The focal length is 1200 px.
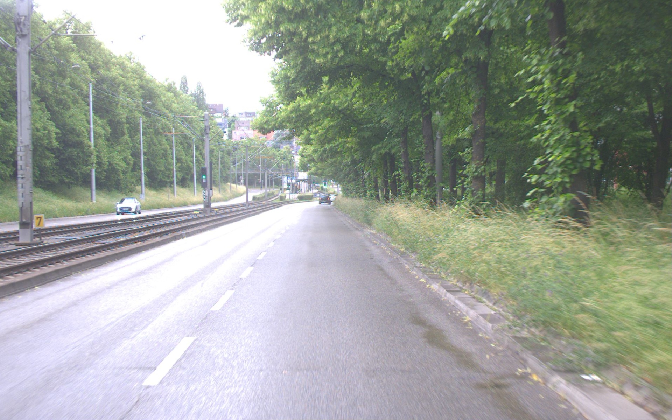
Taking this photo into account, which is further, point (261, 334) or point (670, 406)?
point (261, 334)

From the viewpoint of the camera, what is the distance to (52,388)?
9.26 metres

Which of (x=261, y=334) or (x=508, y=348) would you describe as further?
(x=261, y=334)

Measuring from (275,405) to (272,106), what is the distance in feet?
148

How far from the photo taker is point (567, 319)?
11049mm

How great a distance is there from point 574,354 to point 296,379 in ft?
8.02

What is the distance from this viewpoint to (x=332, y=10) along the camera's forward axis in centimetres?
2412

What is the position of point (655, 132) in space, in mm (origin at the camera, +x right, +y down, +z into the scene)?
(11772, -2665, 43894)

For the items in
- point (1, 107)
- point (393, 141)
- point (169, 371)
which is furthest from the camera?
point (1, 107)

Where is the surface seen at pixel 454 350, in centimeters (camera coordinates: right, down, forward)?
(121, 144, 1202)

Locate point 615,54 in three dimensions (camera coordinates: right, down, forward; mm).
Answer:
(5701, -3036, 24294)

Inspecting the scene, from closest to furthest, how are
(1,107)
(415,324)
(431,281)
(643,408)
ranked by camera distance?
(643,408)
(415,324)
(431,281)
(1,107)

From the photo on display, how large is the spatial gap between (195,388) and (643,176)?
40.6 metres

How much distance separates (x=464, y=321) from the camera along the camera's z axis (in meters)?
14.6

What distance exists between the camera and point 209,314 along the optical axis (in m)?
14.8

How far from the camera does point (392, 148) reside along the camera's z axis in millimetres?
51375

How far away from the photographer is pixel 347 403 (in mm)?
8726

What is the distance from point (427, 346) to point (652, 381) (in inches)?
171

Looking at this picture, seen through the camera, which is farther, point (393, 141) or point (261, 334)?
point (393, 141)

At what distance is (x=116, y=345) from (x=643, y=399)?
5.67m

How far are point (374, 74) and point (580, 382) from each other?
28.9 meters

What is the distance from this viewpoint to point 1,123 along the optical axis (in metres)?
71.9

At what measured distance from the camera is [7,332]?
1294cm
